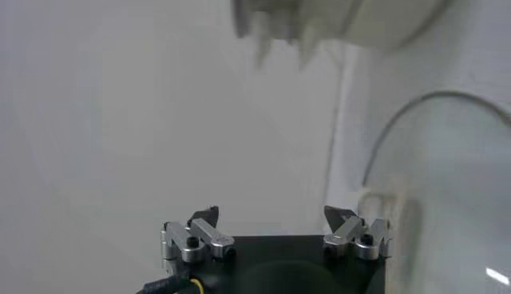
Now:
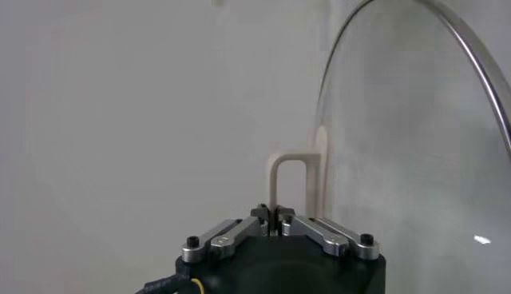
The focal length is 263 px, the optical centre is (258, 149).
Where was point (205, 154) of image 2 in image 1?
[225, 174]
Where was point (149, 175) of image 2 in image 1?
[173, 184]
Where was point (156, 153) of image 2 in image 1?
[183, 166]
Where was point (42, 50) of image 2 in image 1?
[108, 67]
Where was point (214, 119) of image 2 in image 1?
[237, 145]
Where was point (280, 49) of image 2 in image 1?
[303, 95]
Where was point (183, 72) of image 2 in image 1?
[218, 101]
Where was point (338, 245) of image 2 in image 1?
moved
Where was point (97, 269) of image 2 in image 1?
[111, 261]
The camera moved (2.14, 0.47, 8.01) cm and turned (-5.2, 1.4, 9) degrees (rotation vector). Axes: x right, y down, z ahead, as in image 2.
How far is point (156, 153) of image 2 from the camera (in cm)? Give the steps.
Same point in image 1: (183, 166)
Lens distortion: small
With the camera's turn undone = (183, 166) rotated by (5.2, -1.4, -9) degrees = (178, 154)
Parallax in x = 178 - 156 = 22 px
Pixels from centre = 178 - 258 = -80 px
Depth = (focal length * move right - pixels from centre * move ahead) / parallax = (263 * 2.14 - (-80) * 8.01) / 22 = (562.82 - (-640.8)) / 22 = 1203.62 / 22 = 54.7 cm
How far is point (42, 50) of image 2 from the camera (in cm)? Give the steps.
Same point in image 1: (108, 67)
Lens distortion: small
With the camera's turn undone = (108, 67) rotated by (5.2, -1.4, -9) degrees = (81, 65)
Parallax in x = 81 - 42 = 39 px
Pixels from centre = 81 - 258 = -177 px
Depth = (focal length * move right - pixels from centre * move ahead) / parallax = (263 * 2.14 - (-177) * 8.01) / 39 = (562.82 - (-1417.77)) / 39 = 1980.59 / 39 = 50.8 cm
